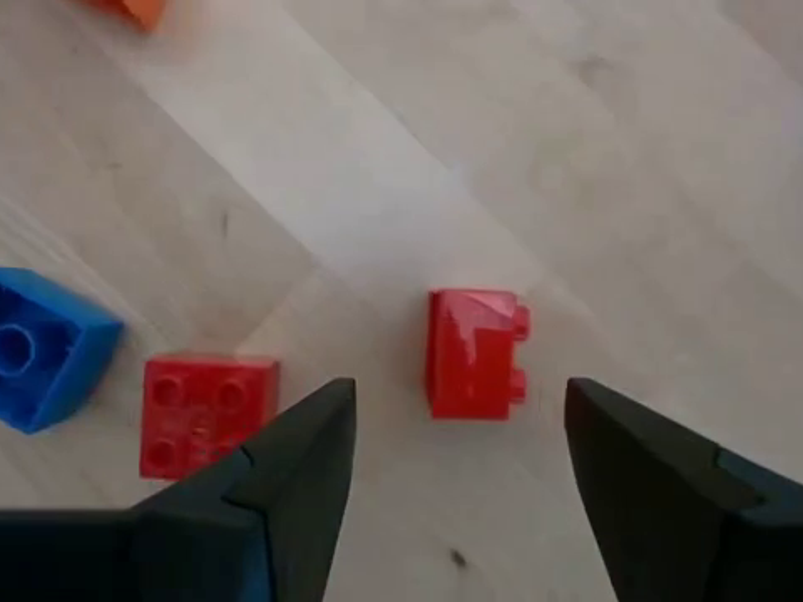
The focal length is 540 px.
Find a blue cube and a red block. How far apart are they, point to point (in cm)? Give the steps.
Blue cube: at (19, 345), depth ≈ 13.8 cm
Red block: at (474, 353), depth ≈ 13.0 cm
Offset across the image ≈ 11.6 cm
Depth offset = 13.8 − 13.0 = 0.8 cm
Straight-line distance = √(offset across the image² + depth offset²) = √(11.6² + 0.8²) = 11.6 cm
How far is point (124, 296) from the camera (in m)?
0.157
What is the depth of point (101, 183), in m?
0.156
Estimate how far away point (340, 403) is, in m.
0.091
